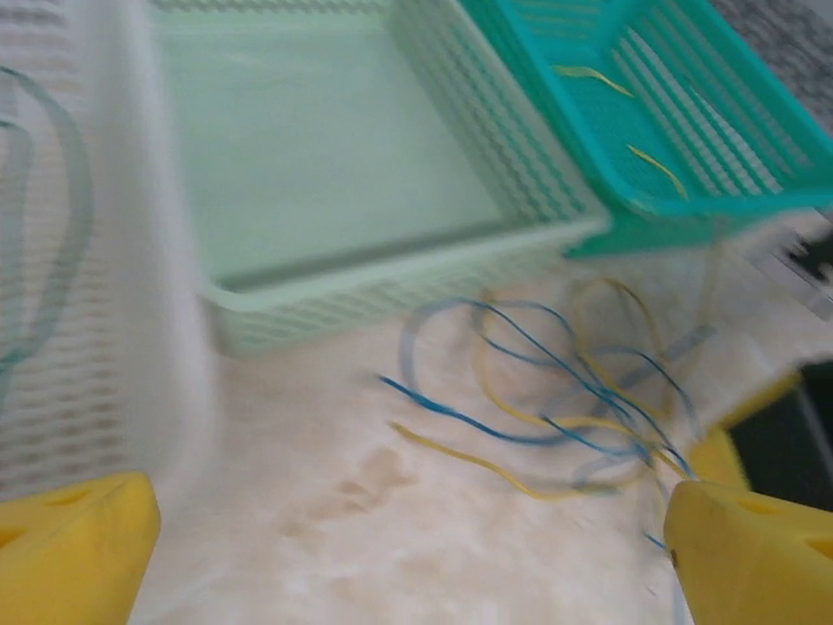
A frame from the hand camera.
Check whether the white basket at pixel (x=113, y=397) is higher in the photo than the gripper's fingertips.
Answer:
yes
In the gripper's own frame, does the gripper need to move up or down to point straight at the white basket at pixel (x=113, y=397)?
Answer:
down
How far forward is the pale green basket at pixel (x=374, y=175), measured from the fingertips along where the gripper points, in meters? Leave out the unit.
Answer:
0.343
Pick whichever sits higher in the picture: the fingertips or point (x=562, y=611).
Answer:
the fingertips
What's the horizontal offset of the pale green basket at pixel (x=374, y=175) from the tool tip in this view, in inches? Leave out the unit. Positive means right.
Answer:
-1.2
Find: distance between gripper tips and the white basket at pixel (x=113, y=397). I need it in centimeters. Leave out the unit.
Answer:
23.3
